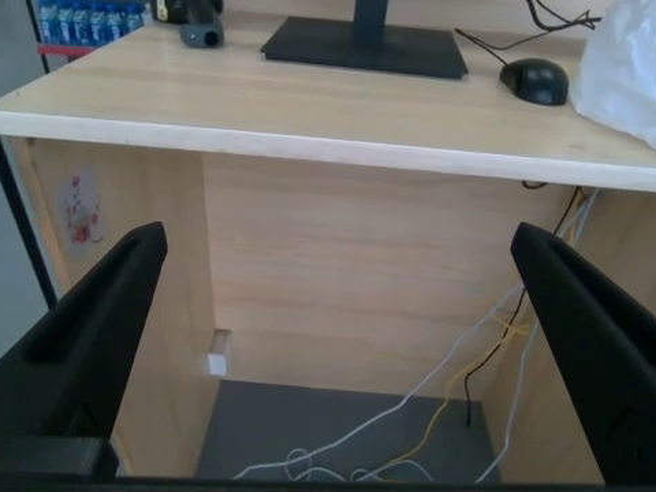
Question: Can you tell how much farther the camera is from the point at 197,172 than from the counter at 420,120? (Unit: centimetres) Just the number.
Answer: 41.9

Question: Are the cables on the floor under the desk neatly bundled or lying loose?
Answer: Lying loose

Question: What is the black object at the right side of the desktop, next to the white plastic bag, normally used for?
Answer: Moving a computer's pointer and clicking

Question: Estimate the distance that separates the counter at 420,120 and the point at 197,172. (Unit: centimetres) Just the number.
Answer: 52.7

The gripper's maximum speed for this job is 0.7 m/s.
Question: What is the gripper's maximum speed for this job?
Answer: 0.7 m/s

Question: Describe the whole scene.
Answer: A light wooden desk stands over a dark grey floor, with a black stand, a black mouse and a white plastic bag on top. White, yellow and black cables hang down under the right side, and some of them run loosely across the floor. Bottles with blue labels are visible at the top left, and two dark gripper fingers reach in from the sides.

